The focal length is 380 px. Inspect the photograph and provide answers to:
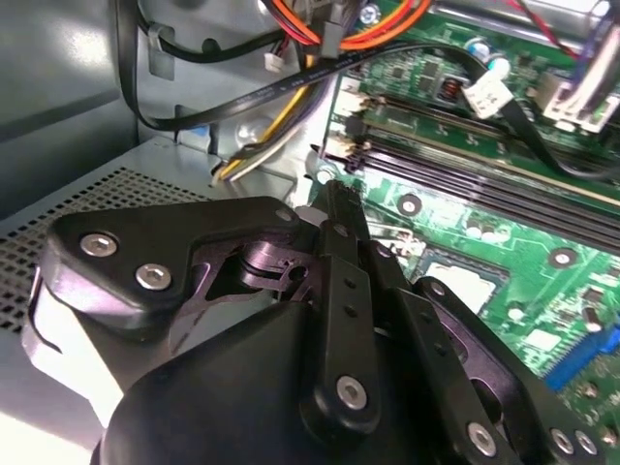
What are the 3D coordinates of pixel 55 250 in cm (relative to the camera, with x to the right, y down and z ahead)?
(-4.4, 0.3, 6.6)

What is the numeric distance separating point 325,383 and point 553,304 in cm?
17.9

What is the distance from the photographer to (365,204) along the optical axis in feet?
0.635

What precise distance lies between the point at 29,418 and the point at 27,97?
0.396 feet

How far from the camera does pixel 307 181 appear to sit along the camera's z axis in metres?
0.207

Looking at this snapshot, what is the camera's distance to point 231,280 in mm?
110

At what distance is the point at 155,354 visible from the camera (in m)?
0.069

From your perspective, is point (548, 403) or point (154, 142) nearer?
point (548, 403)

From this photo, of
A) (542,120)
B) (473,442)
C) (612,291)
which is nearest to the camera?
(473,442)

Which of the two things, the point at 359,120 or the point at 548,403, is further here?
the point at 359,120

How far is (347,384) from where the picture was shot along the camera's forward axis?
0.209ft

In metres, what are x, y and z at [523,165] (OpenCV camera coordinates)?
(0.074, -0.022, 0.131)

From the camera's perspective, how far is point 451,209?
0.182 meters

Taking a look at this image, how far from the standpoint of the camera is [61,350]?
0.246 feet

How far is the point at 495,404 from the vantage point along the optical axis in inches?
3.73

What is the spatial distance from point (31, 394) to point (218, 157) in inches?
5.72

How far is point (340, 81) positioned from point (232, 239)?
0.334ft

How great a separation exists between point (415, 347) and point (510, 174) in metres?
0.116

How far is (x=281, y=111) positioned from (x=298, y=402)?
136mm

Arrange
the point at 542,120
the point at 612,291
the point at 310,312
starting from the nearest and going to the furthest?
the point at 310,312 → the point at 542,120 → the point at 612,291

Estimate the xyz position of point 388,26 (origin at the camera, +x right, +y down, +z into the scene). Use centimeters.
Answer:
(2.6, -6.7, 12.5)

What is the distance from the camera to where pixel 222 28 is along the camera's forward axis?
17.6 cm

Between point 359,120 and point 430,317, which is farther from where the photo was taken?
point 359,120
